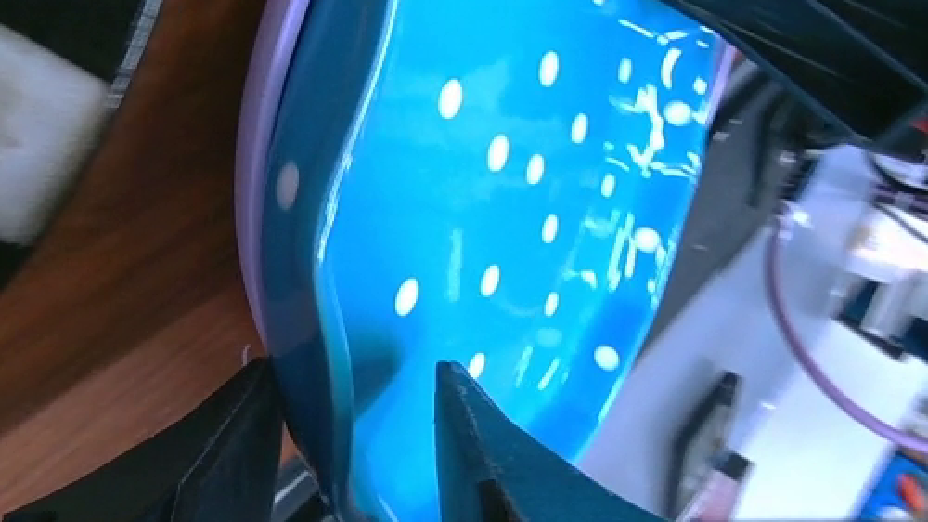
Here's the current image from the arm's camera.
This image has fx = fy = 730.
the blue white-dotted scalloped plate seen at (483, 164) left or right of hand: right
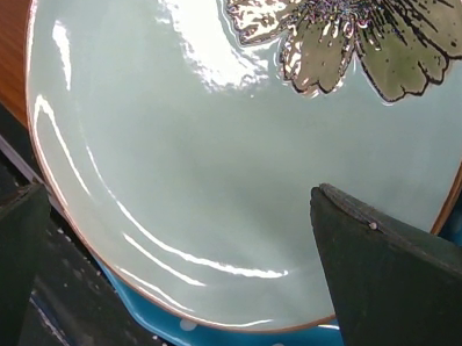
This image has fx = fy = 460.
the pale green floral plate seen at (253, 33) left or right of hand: right
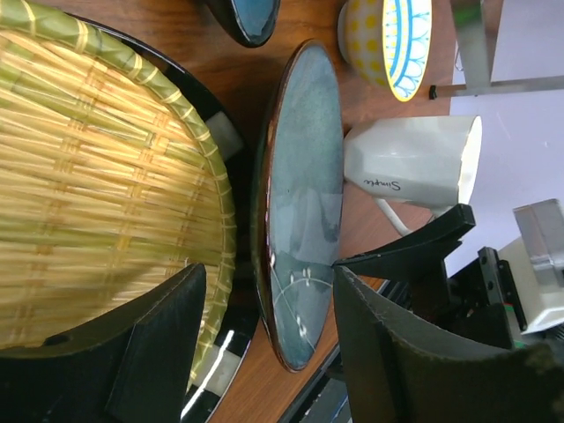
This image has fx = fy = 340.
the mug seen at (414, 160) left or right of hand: right
